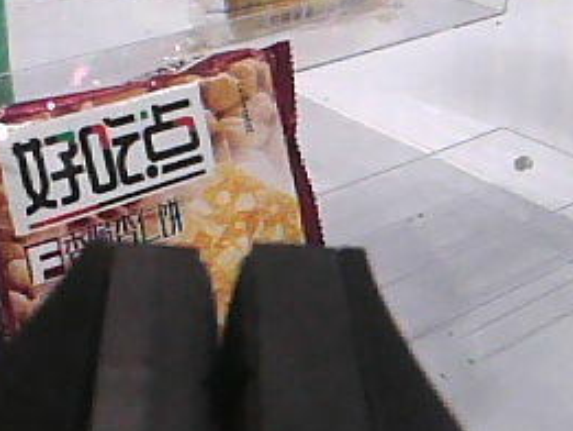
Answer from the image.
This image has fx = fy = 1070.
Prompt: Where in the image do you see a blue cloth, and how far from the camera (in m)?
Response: blue cloth not visible

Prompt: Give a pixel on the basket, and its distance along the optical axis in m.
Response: basket not found

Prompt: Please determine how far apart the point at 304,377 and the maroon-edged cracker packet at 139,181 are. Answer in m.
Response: about 0.29 m

